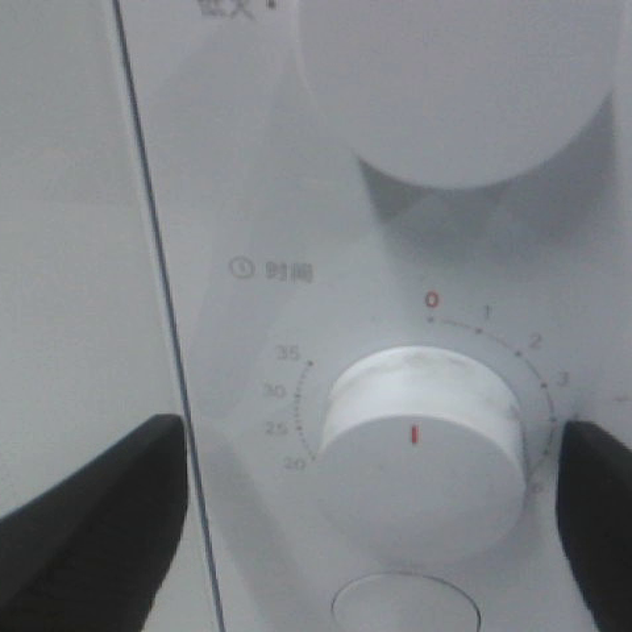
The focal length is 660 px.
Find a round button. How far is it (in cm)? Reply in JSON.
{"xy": [407, 608], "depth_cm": 15.3}
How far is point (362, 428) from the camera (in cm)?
10.2
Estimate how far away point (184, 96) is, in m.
0.091
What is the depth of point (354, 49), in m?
0.071
